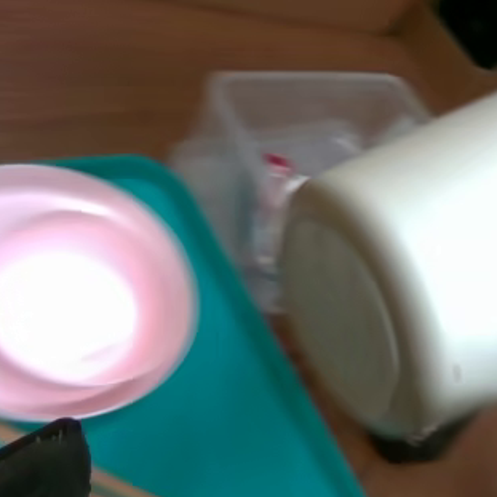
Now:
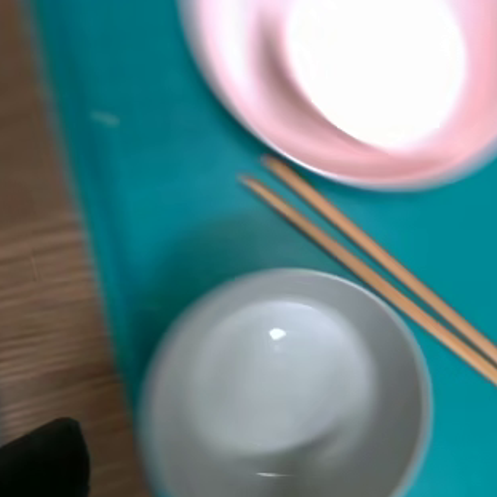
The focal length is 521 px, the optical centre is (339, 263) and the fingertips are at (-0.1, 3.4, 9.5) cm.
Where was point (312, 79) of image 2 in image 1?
[16, 345]
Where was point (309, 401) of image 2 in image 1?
out of view
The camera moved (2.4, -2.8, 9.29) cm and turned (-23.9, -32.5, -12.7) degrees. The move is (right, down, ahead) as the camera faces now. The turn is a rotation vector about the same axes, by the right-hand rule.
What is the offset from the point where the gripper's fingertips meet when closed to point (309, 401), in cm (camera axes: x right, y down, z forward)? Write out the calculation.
Same point in image 1: out of view, so can't triangulate
Depth by eye ≈ 26.4 cm
Right of the camera = (x − centre x) × depth / focal length = (309 − 339) × 26.4 / 521 = -1.5 cm
Down from the camera = (y − centre y) × depth / focal length = (401 − 263) × 26.4 / 521 = 7.0 cm
Offset = (right, down, depth) − fingertips = (-1.5, 7.0, 26.4) − (-0.1, 3.4, 9.5) = (-1.4, 3.6, 16.9) cm
Is that point where the fingertips would close? no
